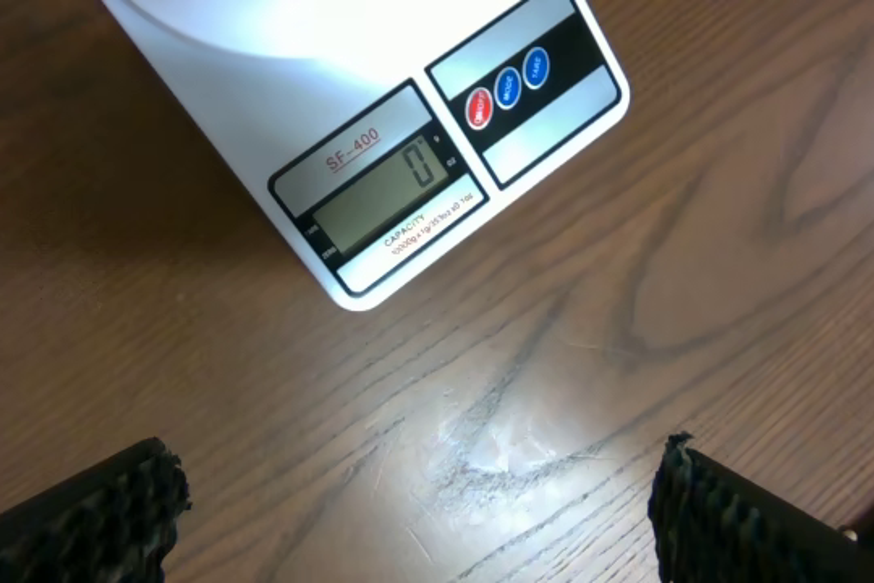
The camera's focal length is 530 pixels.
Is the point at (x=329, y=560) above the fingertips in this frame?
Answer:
No.
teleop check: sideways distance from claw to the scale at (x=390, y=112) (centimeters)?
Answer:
It's 1.1 centimeters to the left.
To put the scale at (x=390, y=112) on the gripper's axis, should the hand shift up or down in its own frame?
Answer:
The gripper should go up.
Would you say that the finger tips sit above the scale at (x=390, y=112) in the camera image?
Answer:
No.
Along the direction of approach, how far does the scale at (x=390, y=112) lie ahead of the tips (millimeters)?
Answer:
It's 134 millimeters.
